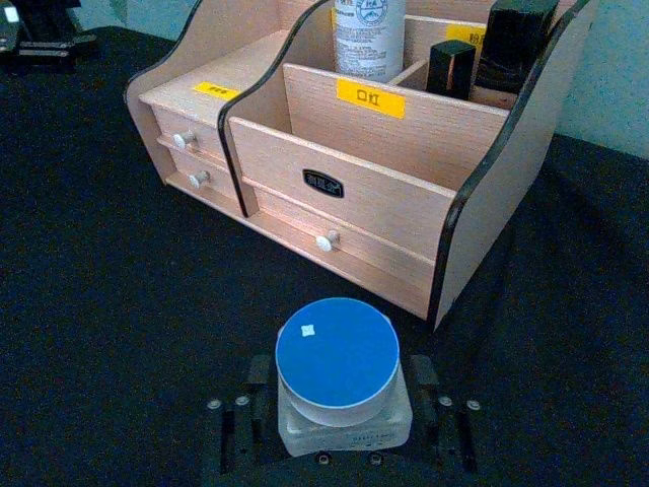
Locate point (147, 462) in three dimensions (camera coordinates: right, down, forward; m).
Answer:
(-0.090, 0.113, 0.204)

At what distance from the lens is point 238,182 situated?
0.960ft

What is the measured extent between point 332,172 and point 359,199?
0.022 metres

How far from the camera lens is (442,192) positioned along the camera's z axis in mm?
187

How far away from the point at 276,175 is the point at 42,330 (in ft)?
0.626

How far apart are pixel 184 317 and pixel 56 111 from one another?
42.2 centimetres

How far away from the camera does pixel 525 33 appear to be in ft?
0.638

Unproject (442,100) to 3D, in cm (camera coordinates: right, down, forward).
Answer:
(6.7, -7.9, 22.0)

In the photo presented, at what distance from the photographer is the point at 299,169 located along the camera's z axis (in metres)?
0.246

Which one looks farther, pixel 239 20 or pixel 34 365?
pixel 239 20

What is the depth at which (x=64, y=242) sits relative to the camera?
329mm

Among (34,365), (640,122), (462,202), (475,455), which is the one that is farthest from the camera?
(640,122)

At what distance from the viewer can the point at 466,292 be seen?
0.839ft

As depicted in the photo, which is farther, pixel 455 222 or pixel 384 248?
pixel 384 248

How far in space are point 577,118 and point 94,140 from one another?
0.500m

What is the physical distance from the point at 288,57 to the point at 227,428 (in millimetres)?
246

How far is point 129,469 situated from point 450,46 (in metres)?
0.289

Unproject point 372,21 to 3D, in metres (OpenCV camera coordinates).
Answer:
(0.030, -0.133, 0.237)

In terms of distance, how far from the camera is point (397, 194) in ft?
0.674

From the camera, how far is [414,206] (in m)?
0.203

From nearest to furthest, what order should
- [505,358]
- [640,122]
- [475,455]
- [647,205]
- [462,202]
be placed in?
[475,455], [462,202], [505,358], [647,205], [640,122]

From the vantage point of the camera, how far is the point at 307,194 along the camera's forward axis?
0.257m
